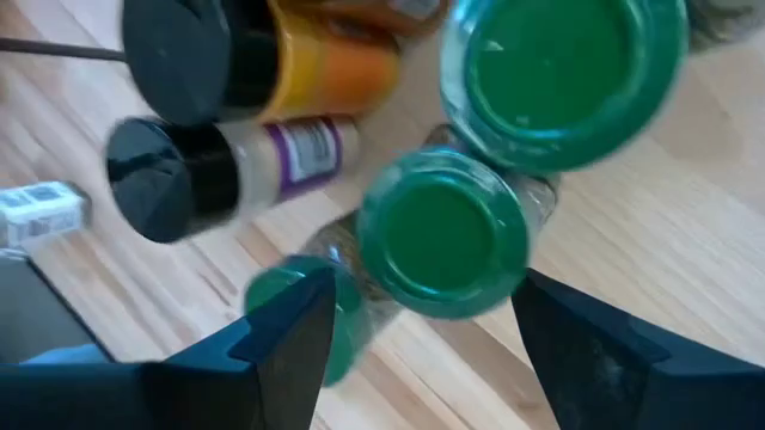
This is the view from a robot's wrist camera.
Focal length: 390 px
Q: Scanning the photo from the right edge inward, does the spice jar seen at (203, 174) show up earlier than the green lid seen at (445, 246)?
A: no
Q: A person stands across from the camera looking straight at it. To that person, is the green lid on the right or left side of the spice jar?
A: left
